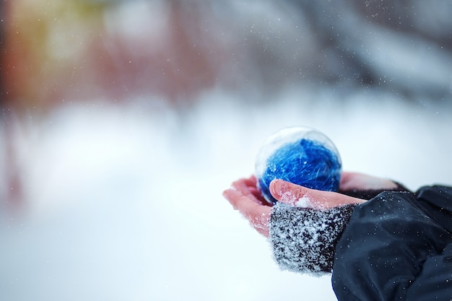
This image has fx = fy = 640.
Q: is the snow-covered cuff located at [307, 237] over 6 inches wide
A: no
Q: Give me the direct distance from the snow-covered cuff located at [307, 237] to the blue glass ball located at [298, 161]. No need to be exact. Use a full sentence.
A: As the crow flies, the snow-covered cuff located at [307, 237] to the blue glass ball located at [298, 161] is 4 inches.
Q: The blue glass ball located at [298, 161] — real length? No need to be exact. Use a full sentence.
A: The length of the blue glass ball located at [298, 161] is about 4 inches.
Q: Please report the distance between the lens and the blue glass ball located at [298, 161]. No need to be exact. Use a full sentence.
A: The blue glass ball located at [298, 161] sits 29 inches from the camera.
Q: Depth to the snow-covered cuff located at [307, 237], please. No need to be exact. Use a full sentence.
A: The snow-covered cuff located at [307, 237] sits 26 inches from the camera.
